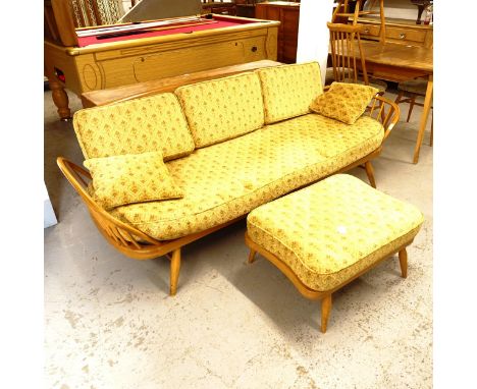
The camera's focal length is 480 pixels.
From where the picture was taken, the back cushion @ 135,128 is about 265.7 cm away.
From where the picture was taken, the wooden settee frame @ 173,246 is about 242.3 cm away.
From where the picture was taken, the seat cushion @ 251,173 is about 268.2 cm away.
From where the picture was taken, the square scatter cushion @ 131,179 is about 236.6 cm away.
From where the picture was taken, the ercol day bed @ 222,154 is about 290.1 cm away.
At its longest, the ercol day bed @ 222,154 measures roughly 192.7 cm.
